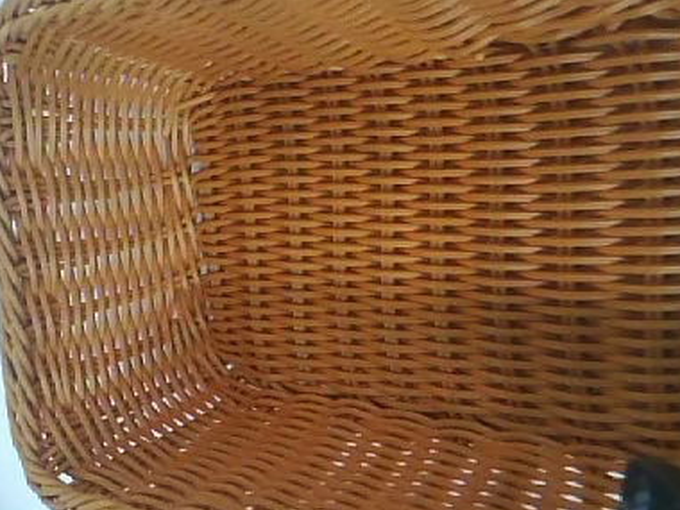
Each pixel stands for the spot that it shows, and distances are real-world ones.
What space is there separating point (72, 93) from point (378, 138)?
4.65 inches

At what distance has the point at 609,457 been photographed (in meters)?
0.275

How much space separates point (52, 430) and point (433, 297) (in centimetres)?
15.4

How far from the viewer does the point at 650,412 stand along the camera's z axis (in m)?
0.268

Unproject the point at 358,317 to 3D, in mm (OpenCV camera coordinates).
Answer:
(7, 23, 329)

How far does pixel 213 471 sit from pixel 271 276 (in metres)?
0.078

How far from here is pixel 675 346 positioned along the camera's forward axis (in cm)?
26.1

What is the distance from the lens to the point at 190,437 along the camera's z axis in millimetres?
348

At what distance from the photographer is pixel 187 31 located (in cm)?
30.4

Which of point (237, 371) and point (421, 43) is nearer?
point (421, 43)

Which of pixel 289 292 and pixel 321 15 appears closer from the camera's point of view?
pixel 321 15

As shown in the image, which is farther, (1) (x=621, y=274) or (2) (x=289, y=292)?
(2) (x=289, y=292)

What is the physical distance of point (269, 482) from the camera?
1.005 ft

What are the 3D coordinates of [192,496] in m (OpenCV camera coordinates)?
(-0.050, 0.083, 0.308)

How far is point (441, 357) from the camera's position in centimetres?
31.0

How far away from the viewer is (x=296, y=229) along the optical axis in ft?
1.125

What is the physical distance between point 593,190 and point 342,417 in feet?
0.407

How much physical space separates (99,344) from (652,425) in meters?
0.205

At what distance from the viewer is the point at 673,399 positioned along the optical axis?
0.263 meters

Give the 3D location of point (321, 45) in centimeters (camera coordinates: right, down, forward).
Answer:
(-0.6, -6.8, 29.6)
